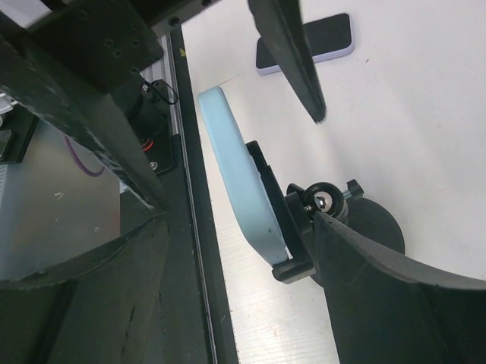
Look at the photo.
Q1. Measure how far the phone at (329, 34) is from the gripper's fingertips. In cm, please. No need to be exact. Just the number.
A1. 40

